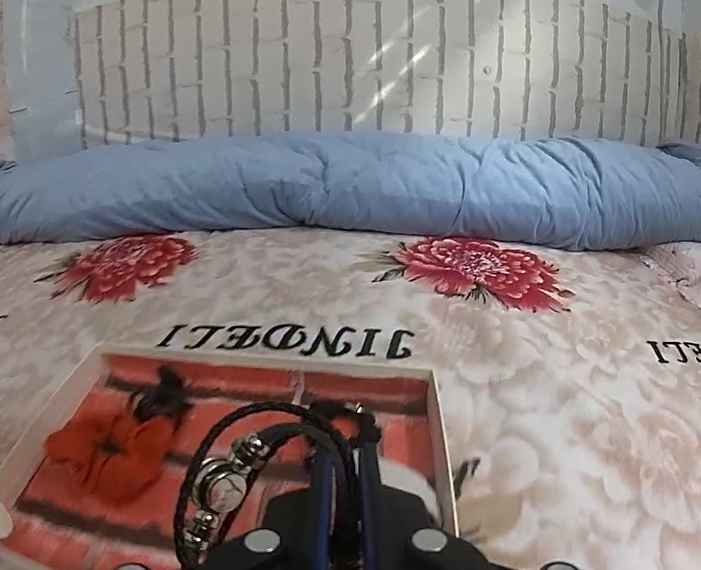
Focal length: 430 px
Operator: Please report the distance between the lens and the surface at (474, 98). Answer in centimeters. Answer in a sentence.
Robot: Relative to the camera, the surface at (474, 98) sits at a depth of 106.7 cm.
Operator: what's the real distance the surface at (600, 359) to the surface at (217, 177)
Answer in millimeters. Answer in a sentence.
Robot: The vector from the surface at (600, 359) to the surface at (217, 177) has a length of 689 mm.
